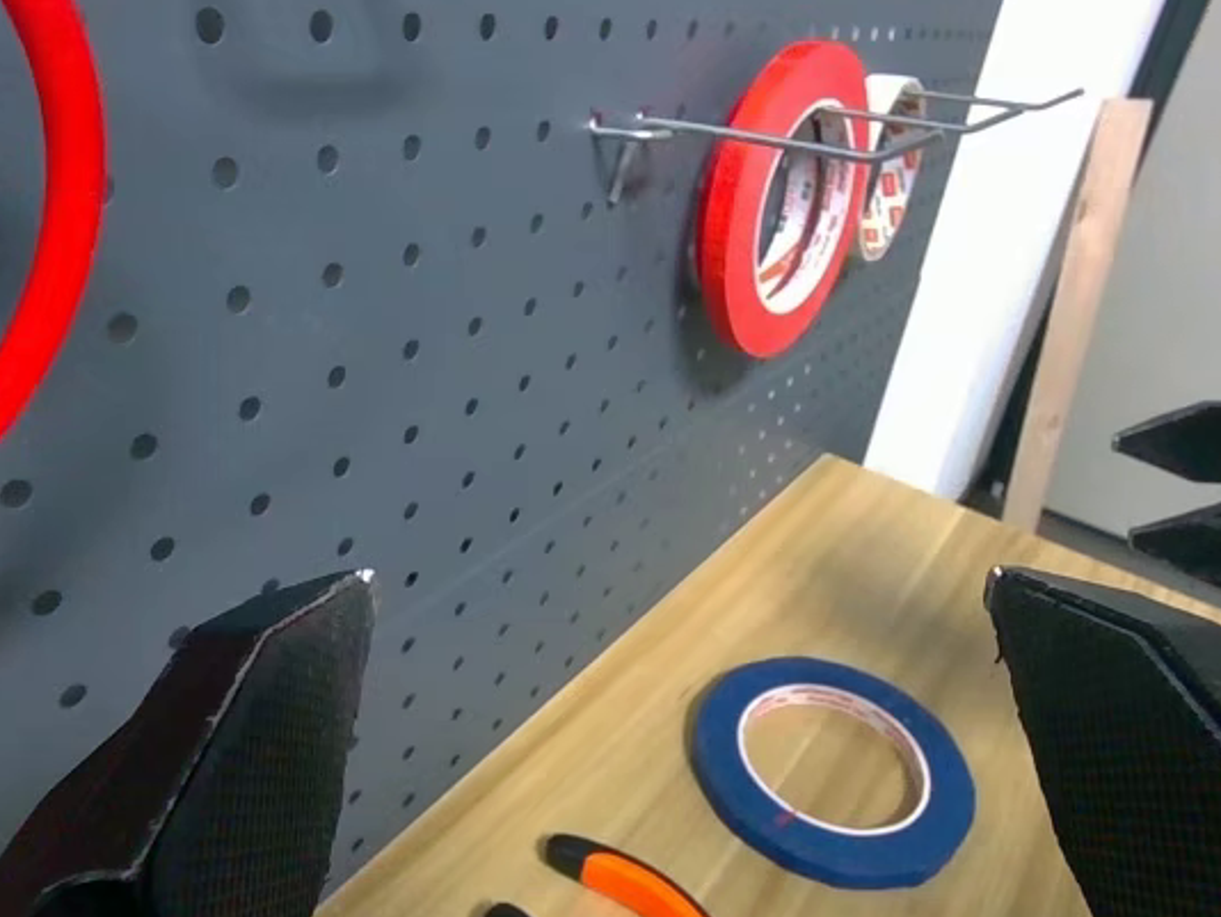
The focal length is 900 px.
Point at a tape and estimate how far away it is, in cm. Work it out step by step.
Pixel: (899, 854)
Edge pixels: (699, 714), (966, 833)
Span in the image = sqrt((966 - 699)^2 + (833 - 714)^2) = 292 px
Actual span: about 11.3 cm
Depth = focal length * actual span / span in the image = 900 * 11.3 / 292 = 34.8 cm
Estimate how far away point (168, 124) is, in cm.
15.5
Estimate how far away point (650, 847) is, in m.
0.33
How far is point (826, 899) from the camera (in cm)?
32.2
